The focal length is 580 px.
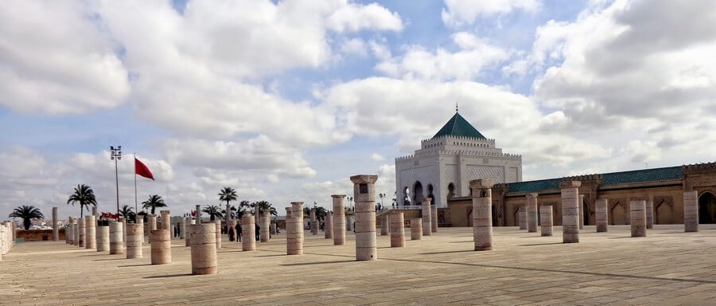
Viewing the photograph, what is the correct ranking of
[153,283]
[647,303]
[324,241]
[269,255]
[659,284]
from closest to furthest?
[647,303] → [659,284] → [153,283] → [269,255] → [324,241]

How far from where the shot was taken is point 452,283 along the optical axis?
26.8 ft

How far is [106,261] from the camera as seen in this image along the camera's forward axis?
53.6 ft

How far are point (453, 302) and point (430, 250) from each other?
9.66 metres

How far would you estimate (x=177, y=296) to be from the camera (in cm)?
780

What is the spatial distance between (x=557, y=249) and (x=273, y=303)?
399 inches

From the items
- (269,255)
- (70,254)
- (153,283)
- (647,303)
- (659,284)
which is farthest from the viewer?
(70,254)

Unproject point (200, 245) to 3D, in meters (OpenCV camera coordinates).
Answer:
(-2.97, 1.74, 10.99)

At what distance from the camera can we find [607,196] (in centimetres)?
3797

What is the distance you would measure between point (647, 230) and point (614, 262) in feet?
54.3

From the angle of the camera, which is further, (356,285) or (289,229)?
(289,229)

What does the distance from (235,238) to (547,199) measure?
22765 mm

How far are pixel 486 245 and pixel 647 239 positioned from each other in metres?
5.89

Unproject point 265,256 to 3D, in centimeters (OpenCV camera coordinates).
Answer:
(-257, 288, 1617)

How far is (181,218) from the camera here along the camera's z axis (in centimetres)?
4388

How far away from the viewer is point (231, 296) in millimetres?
7594

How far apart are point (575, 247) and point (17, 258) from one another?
57.9 ft

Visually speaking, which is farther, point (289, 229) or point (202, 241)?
point (289, 229)

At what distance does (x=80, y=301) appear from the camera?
299 inches

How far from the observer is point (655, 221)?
35.7 metres

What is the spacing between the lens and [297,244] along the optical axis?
17.1 m

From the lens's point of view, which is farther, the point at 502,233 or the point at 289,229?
the point at 502,233

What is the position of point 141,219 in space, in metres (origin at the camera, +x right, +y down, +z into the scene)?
(-8.39, 2.57, 22.61)
